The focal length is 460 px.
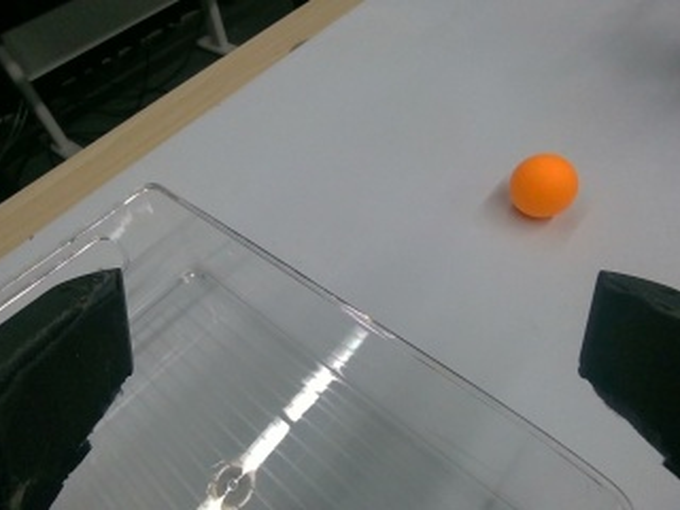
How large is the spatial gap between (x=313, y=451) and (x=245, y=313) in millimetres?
96

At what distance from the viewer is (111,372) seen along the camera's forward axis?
7.7 centimetres

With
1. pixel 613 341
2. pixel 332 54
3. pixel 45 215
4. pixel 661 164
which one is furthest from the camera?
pixel 332 54

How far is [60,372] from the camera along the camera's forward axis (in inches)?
2.51

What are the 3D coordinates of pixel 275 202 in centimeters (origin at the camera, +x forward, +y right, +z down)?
(34.7, -4.9, -3.9)

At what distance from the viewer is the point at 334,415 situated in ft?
0.801

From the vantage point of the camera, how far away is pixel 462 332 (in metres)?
0.270

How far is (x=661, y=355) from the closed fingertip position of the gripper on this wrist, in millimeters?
64

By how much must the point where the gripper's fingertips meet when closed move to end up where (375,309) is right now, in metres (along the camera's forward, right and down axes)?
(0.170, 0.018, 0.025)

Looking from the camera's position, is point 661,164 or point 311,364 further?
point 661,164

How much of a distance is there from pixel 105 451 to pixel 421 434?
6.64 inches

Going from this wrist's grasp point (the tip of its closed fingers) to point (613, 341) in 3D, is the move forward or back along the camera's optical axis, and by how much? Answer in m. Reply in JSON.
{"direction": "back", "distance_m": 0.042}

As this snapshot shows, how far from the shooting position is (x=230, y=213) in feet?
1.129

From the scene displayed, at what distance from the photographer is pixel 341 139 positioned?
1.265ft

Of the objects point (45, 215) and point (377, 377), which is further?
point (45, 215)

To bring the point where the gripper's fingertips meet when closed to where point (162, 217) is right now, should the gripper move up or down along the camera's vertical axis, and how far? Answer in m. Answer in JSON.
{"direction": "up", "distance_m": 0.036}

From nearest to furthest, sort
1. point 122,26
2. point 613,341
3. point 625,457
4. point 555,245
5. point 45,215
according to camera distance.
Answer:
point 613,341, point 625,457, point 555,245, point 45,215, point 122,26

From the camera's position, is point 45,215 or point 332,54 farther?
point 332,54

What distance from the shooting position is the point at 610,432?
231 mm

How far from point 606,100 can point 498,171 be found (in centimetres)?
12.4

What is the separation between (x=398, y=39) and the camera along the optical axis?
47.6 cm

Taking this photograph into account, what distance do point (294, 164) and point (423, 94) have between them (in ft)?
0.450

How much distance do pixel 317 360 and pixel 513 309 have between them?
0.118m

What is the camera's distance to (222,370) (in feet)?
0.868

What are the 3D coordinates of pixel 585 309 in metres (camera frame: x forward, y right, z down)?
(0.272, 0.141, 0.031)

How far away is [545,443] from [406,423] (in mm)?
67

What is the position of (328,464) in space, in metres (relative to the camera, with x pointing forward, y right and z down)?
(0.230, -0.006, 0.104)
